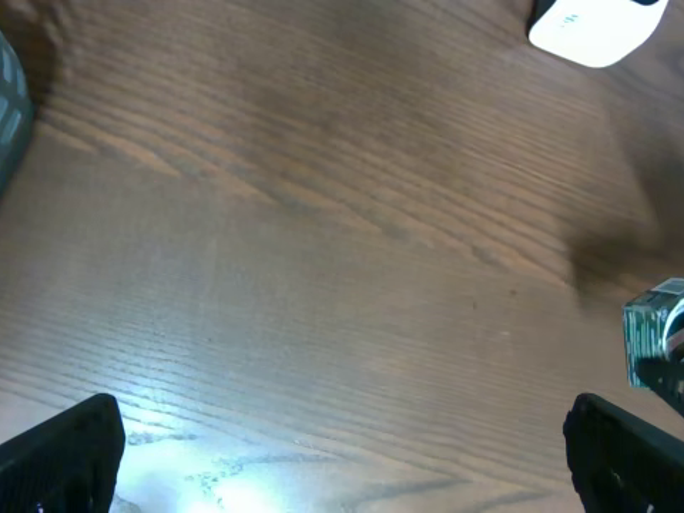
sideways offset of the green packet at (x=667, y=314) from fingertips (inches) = right 8.4
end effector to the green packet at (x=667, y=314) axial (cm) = 18.1
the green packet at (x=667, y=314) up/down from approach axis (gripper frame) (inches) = down 3.6
